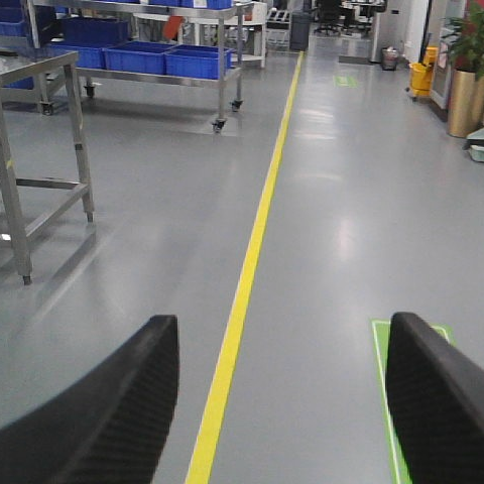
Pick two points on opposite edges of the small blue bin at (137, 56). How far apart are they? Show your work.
Real span ~ 48.3 cm
Endpoints: (105, 54), (165, 59)
Apparent span = sqrt((165 - 105)**2 + (59 - 54)**2) = 60 px
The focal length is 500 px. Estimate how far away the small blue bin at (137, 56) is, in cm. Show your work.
Distance from the camera = focal length * real span / apparent span = 500 * 48.3 / 60 = 402.5 cm
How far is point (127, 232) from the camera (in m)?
2.390
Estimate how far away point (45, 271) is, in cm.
204.1
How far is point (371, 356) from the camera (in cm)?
170.2
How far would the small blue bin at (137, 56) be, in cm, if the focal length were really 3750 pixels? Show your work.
Distance from the camera = focal length * real span / apparent span = 3750 * 48.3 / 60 = 3018.8 cm
